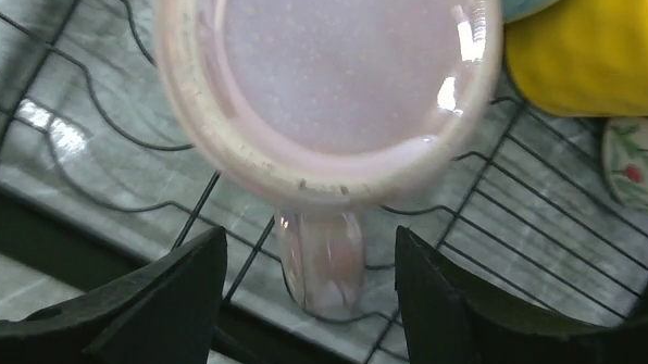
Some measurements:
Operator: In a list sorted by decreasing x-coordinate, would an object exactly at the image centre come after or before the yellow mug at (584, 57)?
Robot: after
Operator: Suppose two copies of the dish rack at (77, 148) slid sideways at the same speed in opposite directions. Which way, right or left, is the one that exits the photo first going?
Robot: left
